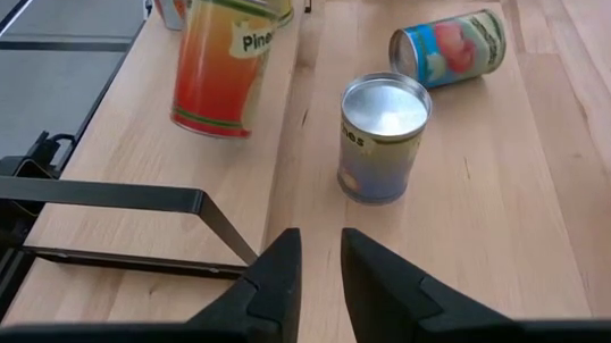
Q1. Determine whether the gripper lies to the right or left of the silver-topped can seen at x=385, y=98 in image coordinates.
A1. left

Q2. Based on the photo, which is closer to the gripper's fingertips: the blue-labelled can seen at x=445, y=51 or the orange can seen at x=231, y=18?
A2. orange can

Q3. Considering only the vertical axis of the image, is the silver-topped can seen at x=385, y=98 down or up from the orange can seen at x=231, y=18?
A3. down

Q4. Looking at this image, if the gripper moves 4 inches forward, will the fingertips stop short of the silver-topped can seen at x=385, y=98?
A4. yes

